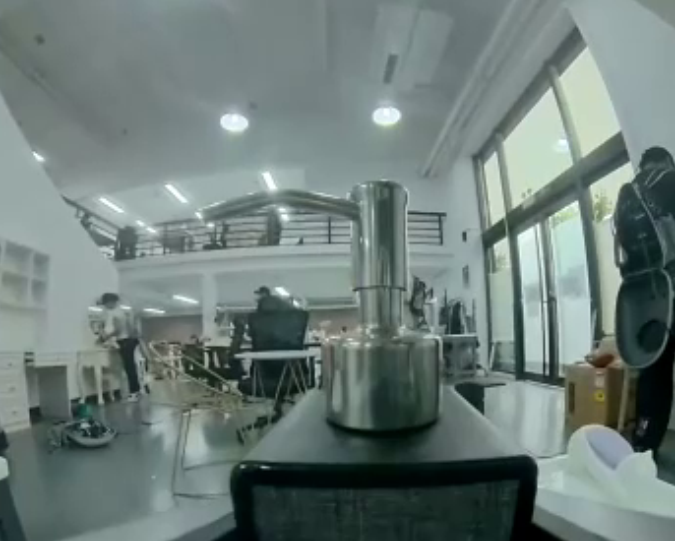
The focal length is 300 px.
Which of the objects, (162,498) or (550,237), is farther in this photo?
(550,237)

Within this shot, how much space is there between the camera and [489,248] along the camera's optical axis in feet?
16.526

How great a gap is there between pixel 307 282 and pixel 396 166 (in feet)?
10.029

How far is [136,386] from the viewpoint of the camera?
358.5 centimetres

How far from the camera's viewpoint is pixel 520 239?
4.171 metres

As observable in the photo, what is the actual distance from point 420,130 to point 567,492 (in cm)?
616.8

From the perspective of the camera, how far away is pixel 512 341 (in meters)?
4.145

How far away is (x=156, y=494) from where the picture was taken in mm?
1124

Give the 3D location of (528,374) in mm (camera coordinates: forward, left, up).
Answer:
(3687, -2842, -1440)

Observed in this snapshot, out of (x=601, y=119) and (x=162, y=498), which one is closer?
(x=162, y=498)

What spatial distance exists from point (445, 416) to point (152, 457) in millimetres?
2327

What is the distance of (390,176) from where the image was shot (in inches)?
249.87

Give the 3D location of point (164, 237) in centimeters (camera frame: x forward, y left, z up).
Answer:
(597.2, 355.9, 81.0)

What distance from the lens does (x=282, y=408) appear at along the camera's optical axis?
80.82 inches

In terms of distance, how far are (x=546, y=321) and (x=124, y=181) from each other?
7.812 meters

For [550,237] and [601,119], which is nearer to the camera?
[601,119]

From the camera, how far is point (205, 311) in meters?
5.589

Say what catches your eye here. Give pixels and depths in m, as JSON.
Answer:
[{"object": "dispenser", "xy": [382, 378], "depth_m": 0.083}]
